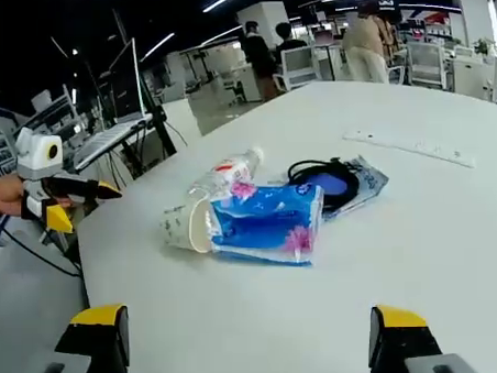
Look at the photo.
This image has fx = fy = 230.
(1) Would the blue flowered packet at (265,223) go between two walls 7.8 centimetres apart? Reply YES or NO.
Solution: NO
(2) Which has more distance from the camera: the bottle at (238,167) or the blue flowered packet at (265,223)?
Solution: The bottle
